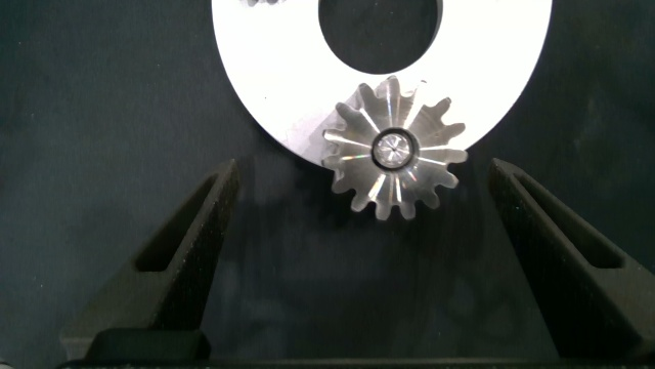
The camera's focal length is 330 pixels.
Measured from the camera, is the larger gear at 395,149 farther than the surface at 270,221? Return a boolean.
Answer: False
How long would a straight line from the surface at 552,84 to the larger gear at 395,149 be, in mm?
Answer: 85 mm.
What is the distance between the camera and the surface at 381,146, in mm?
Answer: 113 mm.
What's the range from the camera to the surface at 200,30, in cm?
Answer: 14 cm.
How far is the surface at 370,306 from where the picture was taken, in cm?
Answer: 17 cm.
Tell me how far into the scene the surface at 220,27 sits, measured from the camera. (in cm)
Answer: 13 cm.
